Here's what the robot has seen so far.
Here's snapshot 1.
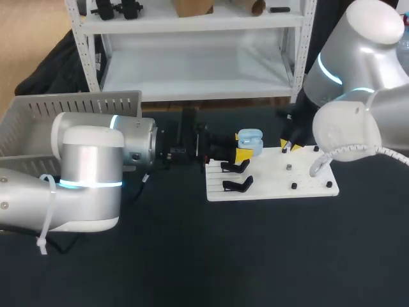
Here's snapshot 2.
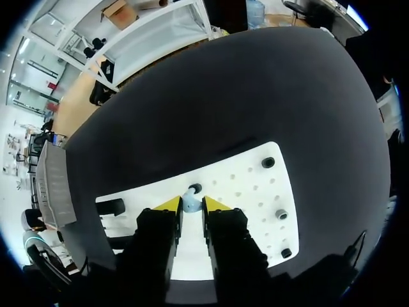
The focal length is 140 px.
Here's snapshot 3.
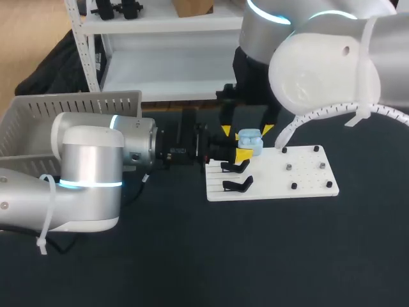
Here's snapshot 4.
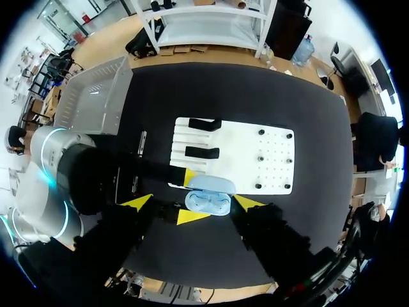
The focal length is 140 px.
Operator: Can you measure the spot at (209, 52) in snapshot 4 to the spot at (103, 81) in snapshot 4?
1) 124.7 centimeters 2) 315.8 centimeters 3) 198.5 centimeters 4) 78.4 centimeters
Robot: 1
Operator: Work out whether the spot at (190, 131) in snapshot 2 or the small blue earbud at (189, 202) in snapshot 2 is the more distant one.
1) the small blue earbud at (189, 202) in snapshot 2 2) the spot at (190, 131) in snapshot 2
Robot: 2
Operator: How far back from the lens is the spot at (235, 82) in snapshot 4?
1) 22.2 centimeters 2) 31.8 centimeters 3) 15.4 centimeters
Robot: 2
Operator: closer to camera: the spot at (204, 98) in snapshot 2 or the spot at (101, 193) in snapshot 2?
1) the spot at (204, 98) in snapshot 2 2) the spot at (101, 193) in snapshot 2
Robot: 1
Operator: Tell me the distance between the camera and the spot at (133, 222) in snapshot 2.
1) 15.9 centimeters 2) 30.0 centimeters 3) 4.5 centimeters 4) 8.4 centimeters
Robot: 1
